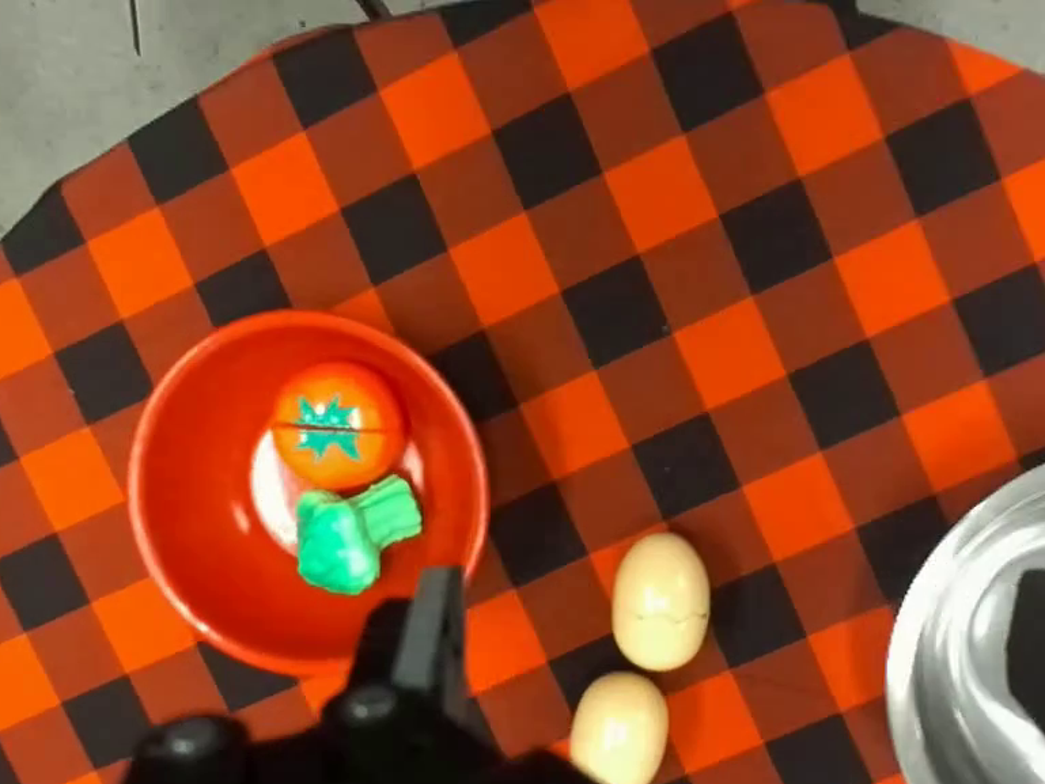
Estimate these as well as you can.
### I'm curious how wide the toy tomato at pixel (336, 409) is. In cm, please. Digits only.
5.7

